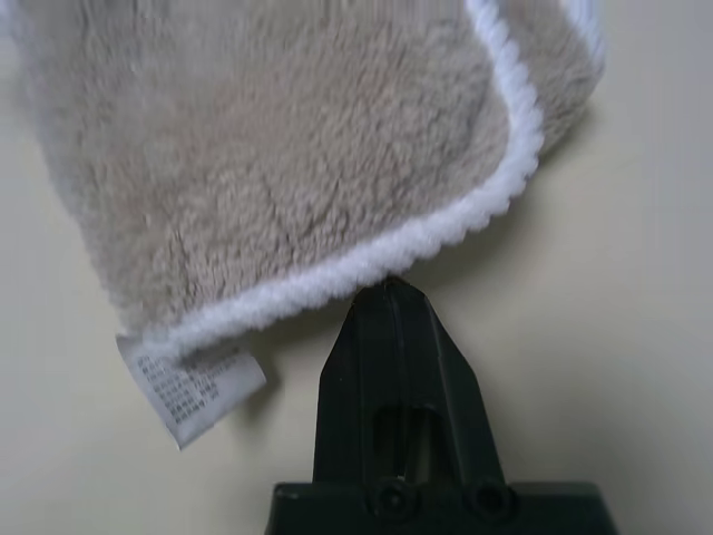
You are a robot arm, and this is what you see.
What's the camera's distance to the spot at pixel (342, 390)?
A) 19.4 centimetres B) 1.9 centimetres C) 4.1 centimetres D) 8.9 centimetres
D
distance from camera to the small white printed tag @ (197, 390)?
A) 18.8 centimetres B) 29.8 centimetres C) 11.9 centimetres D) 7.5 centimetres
C
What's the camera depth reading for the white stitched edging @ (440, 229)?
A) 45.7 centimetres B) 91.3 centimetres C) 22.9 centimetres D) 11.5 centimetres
D
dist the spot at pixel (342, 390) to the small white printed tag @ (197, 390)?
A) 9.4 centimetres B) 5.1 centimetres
B
